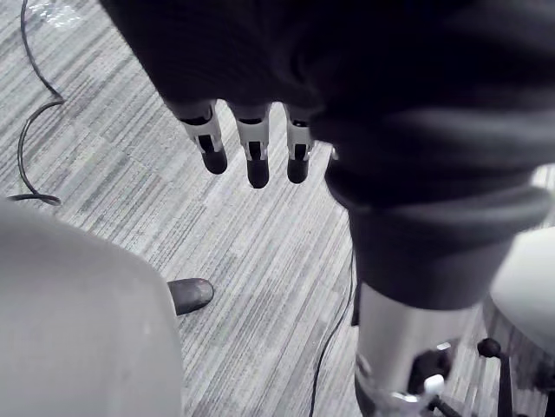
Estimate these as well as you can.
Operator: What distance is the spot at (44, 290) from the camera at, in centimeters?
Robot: About 14.5 cm.
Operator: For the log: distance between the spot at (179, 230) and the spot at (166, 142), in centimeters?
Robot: Somewhere around 19.1 cm.
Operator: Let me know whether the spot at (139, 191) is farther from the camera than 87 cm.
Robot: No.
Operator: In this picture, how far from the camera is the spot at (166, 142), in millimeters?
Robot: Estimated at 565 mm.
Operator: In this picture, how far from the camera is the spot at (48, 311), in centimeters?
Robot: 14.3 cm or so.
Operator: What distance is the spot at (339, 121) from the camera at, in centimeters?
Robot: I'd estimate 6.9 cm.
